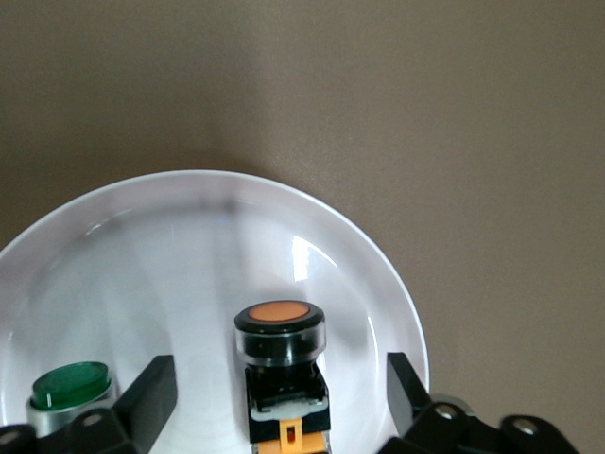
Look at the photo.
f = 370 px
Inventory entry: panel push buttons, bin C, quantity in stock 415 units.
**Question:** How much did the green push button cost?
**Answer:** Can't tell from the photo

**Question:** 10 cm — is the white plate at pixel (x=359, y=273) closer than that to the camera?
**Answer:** no

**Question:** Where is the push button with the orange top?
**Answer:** It is on the white plate, between the two black gripper fingers.

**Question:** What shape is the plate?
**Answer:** Round

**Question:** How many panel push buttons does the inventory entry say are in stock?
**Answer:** The entry says 415 units are in stock.

